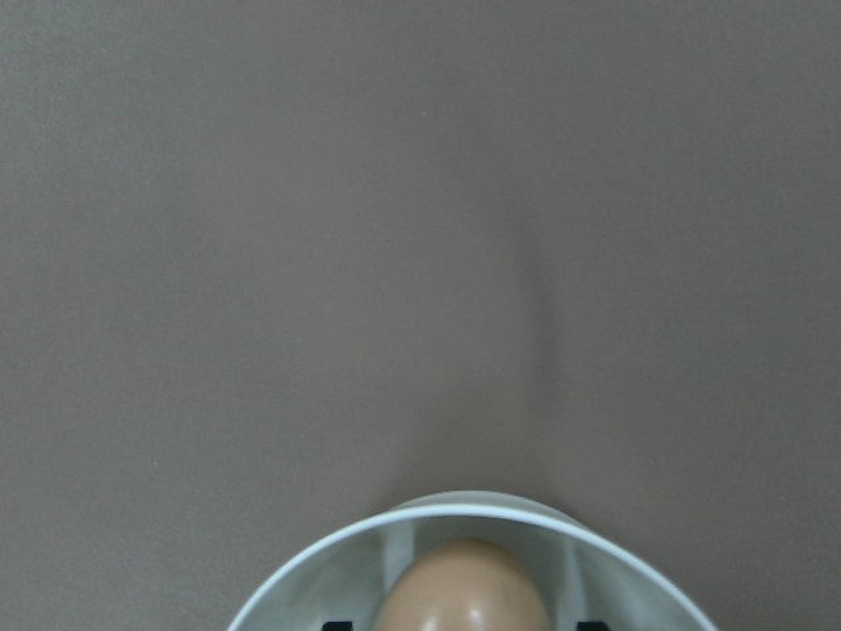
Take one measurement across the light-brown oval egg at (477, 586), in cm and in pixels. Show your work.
Real span ~ 3.3 cm
Edges: (394, 586), (534, 586)
Span in the image = 534 - 394 = 140 px
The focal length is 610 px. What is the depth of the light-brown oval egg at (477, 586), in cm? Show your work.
Distance from the camera = focal length * real span / span in the image = 610 * 3.3 / 140 = 14.4 cm
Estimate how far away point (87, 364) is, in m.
0.18
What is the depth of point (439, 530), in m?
0.16
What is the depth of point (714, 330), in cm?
15.8
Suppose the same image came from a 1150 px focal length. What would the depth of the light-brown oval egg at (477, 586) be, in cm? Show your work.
Distance from the camera = focal length * real span / span in the image = 1150 * 3.3 / 140 = 27.1 cm
